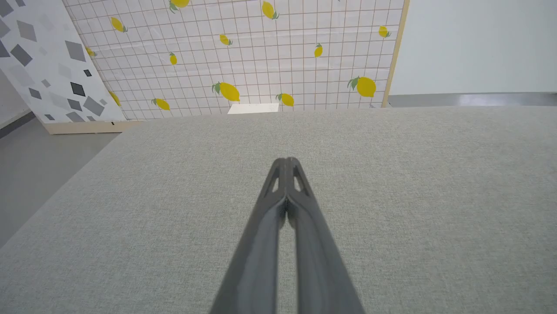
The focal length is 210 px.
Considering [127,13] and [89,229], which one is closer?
[89,229]

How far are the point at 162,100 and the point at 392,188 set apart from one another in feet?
3.513

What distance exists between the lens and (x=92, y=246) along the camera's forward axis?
239 millimetres

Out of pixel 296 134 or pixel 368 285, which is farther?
pixel 296 134

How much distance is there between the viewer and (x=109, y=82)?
98.7 cm

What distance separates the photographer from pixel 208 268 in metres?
0.211

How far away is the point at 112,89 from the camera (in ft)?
3.317

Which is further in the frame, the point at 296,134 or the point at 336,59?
the point at 336,59

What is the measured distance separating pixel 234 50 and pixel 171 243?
0.800 meters

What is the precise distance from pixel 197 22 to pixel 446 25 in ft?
3.428

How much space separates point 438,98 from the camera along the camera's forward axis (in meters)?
1.096

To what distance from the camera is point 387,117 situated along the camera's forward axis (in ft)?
1.334

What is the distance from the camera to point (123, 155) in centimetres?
39.1

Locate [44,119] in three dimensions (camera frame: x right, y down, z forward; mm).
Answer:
(-1339, -168, 1182)

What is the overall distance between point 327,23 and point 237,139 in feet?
2.109

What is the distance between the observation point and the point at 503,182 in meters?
0.252

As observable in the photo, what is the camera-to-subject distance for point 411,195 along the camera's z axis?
251 millimetres

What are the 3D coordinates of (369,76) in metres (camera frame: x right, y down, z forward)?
(0.390, -0.298, 0.877)

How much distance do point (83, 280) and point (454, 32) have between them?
1376 mm

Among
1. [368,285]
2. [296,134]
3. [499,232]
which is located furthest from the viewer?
[296,134]

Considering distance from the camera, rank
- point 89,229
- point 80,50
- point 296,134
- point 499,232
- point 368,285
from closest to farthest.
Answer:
1. point 368,285
2. point 499,232
3. point 89,229
4. point 296,134
5. point 80,50

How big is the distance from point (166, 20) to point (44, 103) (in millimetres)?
921

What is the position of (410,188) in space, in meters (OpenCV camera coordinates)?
(0.167, 0.049, 0.259)
